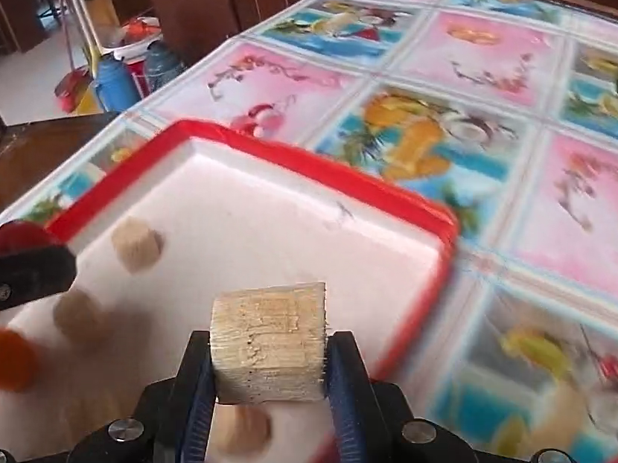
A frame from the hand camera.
**Question:** Would you mind estimating how wide the beige chunk @ 263,334 is?
**Answer:** 29 mm

